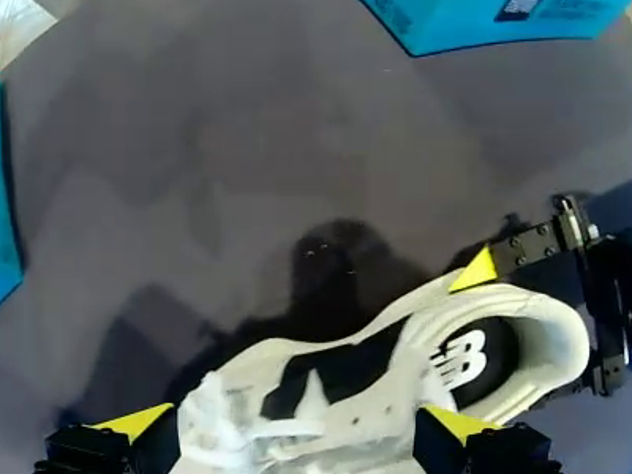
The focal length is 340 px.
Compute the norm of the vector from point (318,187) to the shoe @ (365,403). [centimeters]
About 15.6 centimeters.
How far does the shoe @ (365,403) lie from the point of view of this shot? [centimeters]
About 13.5 centimeters.
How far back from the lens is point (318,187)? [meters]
About 0.244 meters.
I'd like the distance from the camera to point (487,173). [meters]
About 0.251 meters.
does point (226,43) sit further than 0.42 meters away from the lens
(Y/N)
N.
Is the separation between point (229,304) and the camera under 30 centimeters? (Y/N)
Y.
